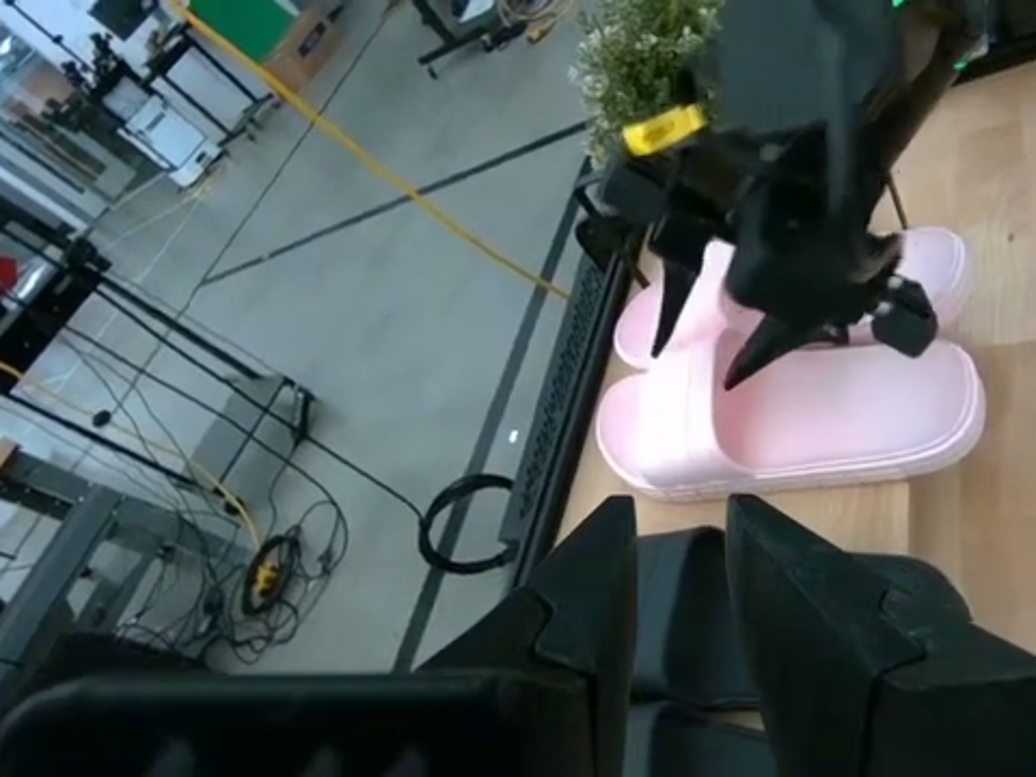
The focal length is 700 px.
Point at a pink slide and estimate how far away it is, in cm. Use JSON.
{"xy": [851, 417], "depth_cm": 39.7}
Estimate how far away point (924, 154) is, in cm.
58.7
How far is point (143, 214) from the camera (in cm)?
542.6
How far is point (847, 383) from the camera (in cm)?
41.2
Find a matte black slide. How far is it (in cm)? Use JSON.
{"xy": [683, 745], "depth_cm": 33.6}
